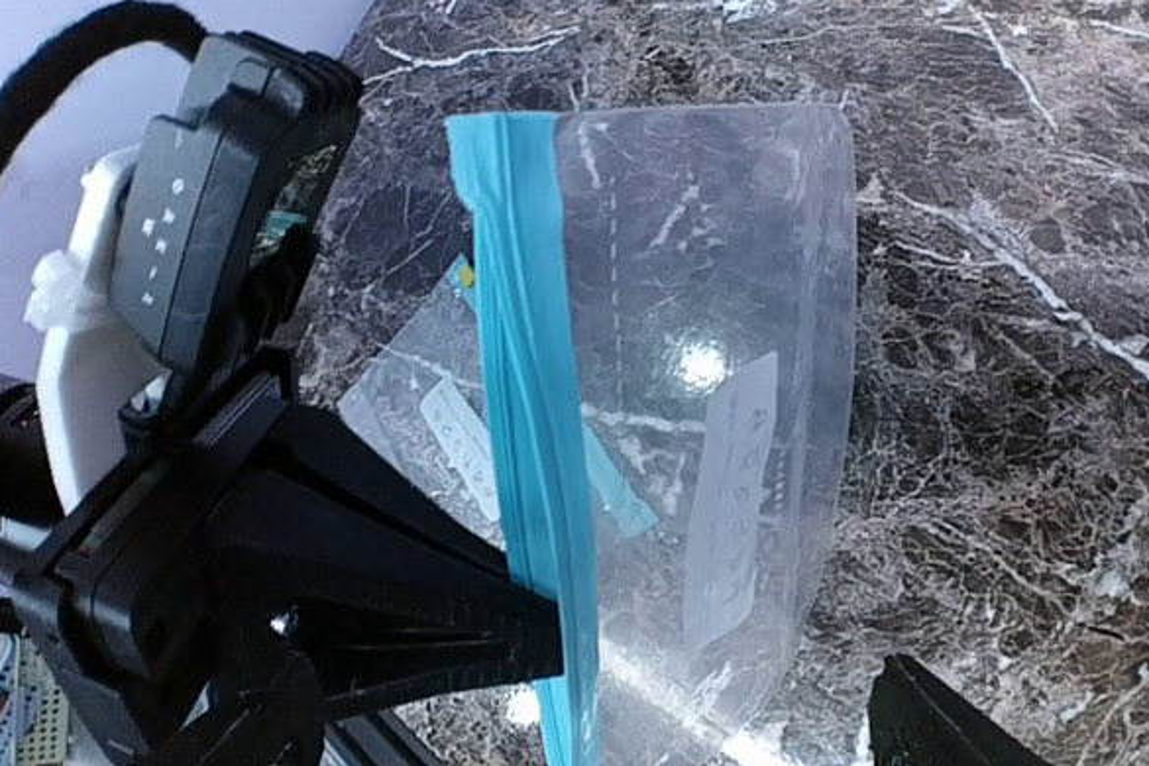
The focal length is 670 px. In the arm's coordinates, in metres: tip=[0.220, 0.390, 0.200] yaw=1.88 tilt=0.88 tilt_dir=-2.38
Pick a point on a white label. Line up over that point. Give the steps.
White label: pixel (448, 417)
Where the gripper would land: (814, 616)
Offset right in the picture ≈ -0.193 m
Offset up in the picture ≈ 0.107 m
Picture right, in the arm's axes = (cos(yaw), sin(yaw)) = (cos(1.88), sin(1.88)) = (-0.304, 0.953)
Picture up, in the arm's axes = (-sin(yaw), cos(yaw)) = (-0.953, -0.304)
Move = offset right × picture right + offset up × picture up = -0.193 × (-0.304, 0.953) + 0.107 × (-0.953, -0.304) = (-0.043, -0.216) m
Target = tip + move = (0.220, 0.390) + (-0.043, -0.216) = (0.177, 0.174) m
Distance to move = √((-0.043)² + (-0.216)²) = 0.220 m
Lined up to begin with (within 0.02 m)? 0.220 ≥ 0.02, so no
